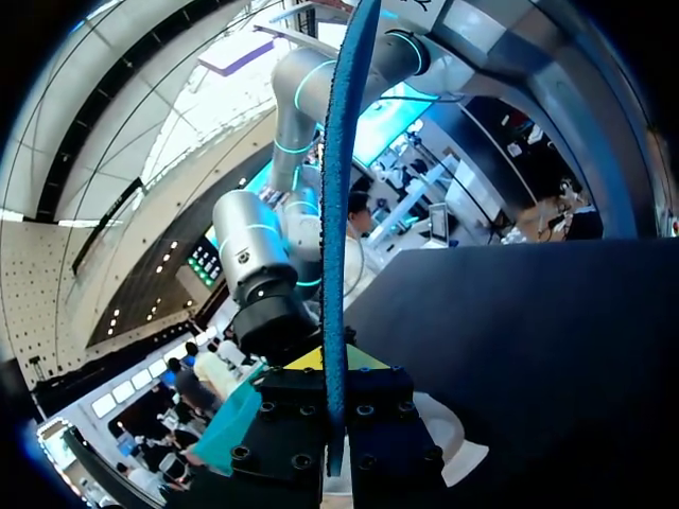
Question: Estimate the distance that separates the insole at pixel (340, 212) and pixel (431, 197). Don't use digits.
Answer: three hundred thirty-nine centimetres

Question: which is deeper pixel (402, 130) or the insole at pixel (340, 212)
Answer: pixel (402, 130)

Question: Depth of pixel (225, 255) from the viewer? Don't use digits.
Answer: twenty-seven centimetres

